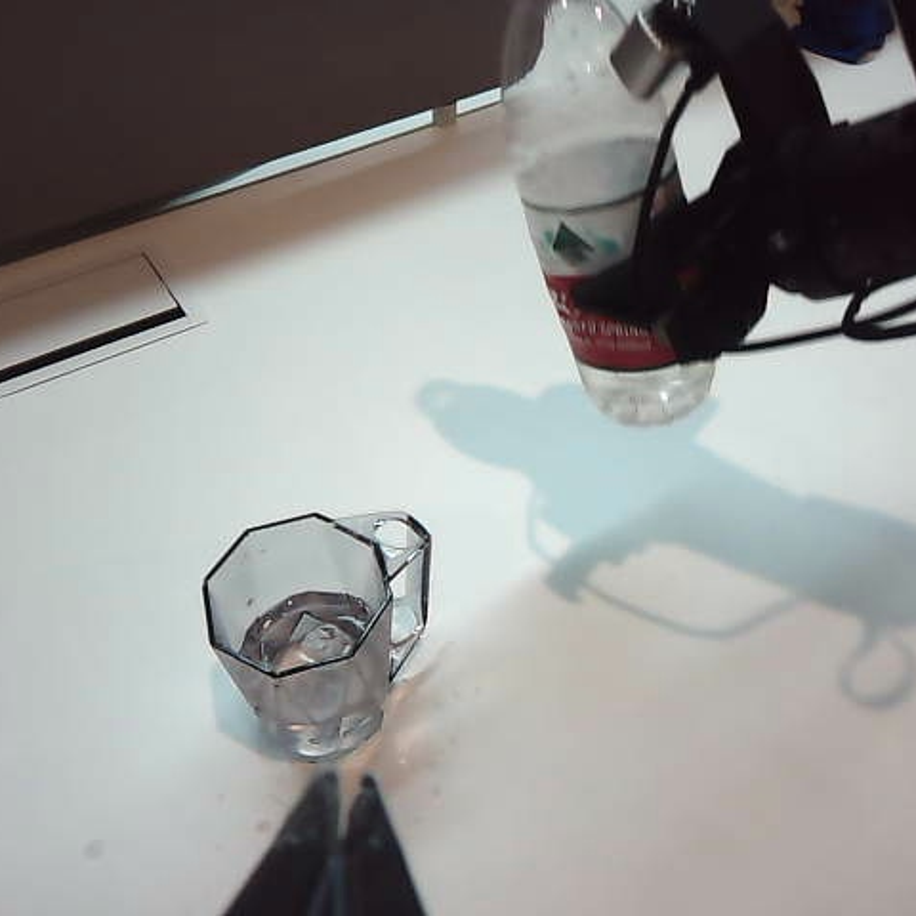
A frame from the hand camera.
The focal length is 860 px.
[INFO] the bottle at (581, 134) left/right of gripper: Right
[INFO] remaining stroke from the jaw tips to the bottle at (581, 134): 290 millimeters
